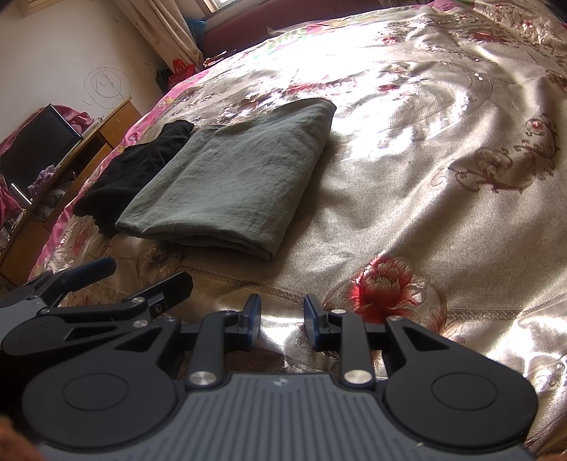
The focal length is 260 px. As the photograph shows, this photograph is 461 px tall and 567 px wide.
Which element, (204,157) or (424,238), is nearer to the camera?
(424,238)

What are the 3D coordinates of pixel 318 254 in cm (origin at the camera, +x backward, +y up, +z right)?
(-19.4, -1.3, 3.0)

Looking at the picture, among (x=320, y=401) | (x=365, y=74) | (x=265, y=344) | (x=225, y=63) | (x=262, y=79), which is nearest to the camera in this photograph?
(x=320, y=401)

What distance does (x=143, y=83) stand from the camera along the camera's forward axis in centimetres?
204.8

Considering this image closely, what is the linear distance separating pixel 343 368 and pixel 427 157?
0.727 ft

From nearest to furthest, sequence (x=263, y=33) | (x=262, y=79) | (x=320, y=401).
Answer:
(x=320, y=401) → (x=262, y=79) → (x=263, y=33)

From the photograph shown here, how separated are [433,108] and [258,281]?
0.277m

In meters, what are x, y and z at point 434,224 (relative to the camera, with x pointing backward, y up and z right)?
(-0.165, 0.009, 0.111)

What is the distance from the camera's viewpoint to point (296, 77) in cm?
49.6

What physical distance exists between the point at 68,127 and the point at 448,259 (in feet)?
6.952

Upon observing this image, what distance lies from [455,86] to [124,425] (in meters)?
0.413

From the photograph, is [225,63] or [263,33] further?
[263,33]

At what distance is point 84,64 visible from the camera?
1.430m

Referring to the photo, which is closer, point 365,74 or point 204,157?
point 204,157

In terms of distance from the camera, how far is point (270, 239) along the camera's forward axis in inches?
7.30

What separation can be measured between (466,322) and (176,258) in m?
0.235

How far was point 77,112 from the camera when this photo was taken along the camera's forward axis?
1405 mm

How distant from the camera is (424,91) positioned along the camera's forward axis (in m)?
0.274

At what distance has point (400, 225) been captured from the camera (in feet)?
0.584

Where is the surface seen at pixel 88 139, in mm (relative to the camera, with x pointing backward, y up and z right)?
(-1198, 577, -1122)

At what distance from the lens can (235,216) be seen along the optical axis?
19.4cm

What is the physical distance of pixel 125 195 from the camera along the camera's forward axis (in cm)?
34.7

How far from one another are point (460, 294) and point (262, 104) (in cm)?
46.4
